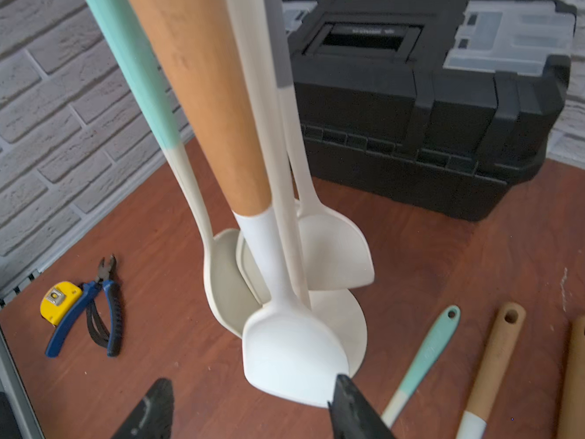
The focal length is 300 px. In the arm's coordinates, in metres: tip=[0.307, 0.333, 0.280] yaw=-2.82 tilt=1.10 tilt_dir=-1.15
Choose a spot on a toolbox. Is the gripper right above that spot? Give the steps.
Toolbox: at (433, 80)
Spot straight below the gripper: (303, 436)
Error right in the image: about 0.163 m
Error up in the image: about 0.270 m
Image right, in the arm's axes = (cos(yaw), sin(yaw)) = (cos(-2.82), sin(-2.82)) = (-0.949, -0.316)
Image up, in the arm's axes = (-sin(yaw), cos(yaw)) = (0.316, -0.949)
Move = error right * image right + error up * image up = 0.163 * (-0.949, -0.316) + 0.270 * (0.316, -0.949) = (-0.069, -0.308) m
Target = tip + move = (0.307, 0.333) + (-0.069, -0.308) = (0.238, 0.025) m
Distance to move = sqrt((-0.069)^2 + (-0.308)^2) = 0.316 m
Lined up (within 0.02 m)? 0.316 >= 0.02, so no
